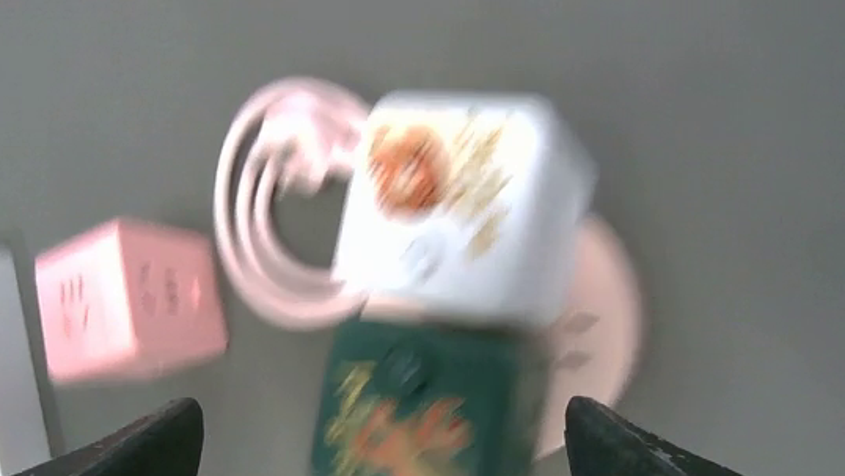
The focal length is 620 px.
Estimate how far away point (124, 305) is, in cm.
26.5
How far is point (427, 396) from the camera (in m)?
0.167
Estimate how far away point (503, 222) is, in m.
0.158
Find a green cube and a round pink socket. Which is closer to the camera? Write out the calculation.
Green cube: at (432, 409), depth ~ 16.6 cm
Round pink socket: at (596, 336), depth ~ 21.2 cm
Compare the depths: 16.6 < 21.2
Closer to the camera: green cube
